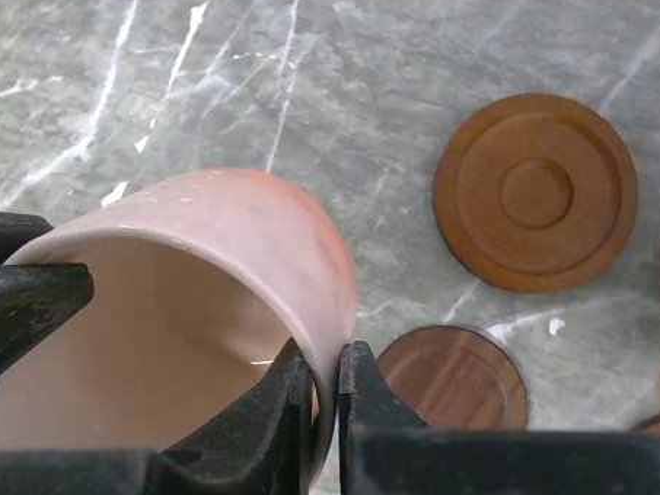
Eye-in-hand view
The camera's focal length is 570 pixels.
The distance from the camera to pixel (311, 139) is 13.2 inches.
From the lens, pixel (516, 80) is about 12.9 inches away.
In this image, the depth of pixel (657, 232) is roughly 12.2 inches.
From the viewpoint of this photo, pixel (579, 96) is 12.7 inches away.
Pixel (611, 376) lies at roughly 11.9 inches from the camera.
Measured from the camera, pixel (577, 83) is 12.7 inches away.
